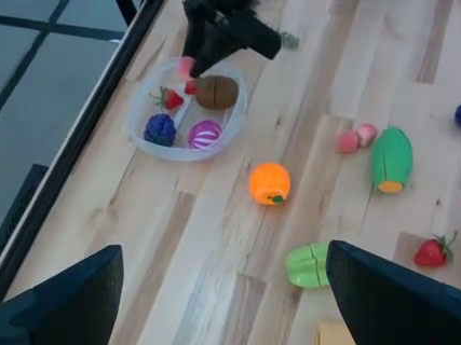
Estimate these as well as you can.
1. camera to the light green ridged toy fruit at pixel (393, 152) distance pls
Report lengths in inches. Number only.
16.7
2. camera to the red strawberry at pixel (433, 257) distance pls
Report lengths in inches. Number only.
15.2
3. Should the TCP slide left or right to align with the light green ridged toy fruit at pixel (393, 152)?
right
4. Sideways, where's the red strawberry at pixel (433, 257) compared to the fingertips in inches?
right: 10.2
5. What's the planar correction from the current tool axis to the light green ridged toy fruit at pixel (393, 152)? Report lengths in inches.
right: 9.3 and down: 1.5
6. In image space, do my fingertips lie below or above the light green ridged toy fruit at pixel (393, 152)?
below
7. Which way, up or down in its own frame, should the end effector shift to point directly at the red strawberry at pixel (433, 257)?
down
